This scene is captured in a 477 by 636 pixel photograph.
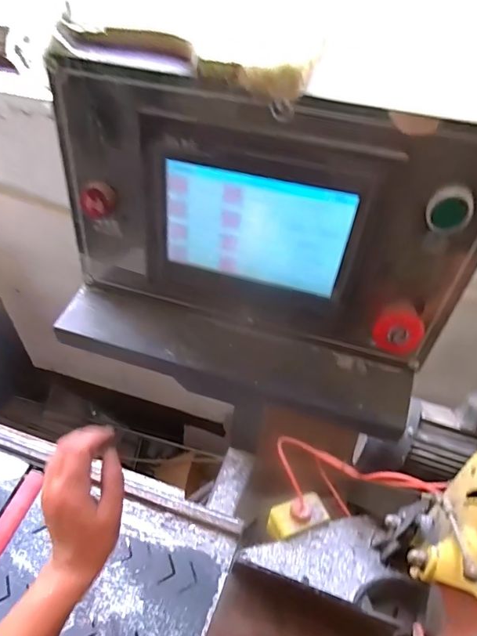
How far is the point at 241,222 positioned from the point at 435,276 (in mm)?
162

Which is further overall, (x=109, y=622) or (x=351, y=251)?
(x=109, y=622)

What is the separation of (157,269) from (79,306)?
0.099 metres

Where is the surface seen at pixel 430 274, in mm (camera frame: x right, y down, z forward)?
(151, -28, 390)

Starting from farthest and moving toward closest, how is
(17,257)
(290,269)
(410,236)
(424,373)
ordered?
(17,257) > (424,373) > (290,269) > (410,236)

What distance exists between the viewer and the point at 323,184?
1.253 feet

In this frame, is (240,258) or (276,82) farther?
(240,258)

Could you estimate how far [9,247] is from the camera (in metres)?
1.222

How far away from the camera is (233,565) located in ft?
2.376

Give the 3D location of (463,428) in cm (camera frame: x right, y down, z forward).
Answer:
(35.6, 18.2, 72.6)

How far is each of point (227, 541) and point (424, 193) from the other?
657mm

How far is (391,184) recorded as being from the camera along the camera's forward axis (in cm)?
36.5

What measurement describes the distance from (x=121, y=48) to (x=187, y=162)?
8.8 cm

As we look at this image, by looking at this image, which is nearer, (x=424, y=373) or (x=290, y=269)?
(x=290, y=269)

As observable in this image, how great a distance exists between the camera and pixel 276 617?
722mm

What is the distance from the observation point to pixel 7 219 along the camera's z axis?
1.168m

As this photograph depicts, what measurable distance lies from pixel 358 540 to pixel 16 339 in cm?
100.1

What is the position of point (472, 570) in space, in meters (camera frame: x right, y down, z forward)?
(0.224, 0.241, 0.403)

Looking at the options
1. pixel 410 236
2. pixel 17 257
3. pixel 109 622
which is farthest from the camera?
pixel 17 257

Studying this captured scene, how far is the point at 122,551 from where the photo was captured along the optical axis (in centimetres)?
74.4

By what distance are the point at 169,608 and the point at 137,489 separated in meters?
0.229

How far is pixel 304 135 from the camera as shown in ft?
1.207

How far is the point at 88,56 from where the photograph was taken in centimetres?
38.4
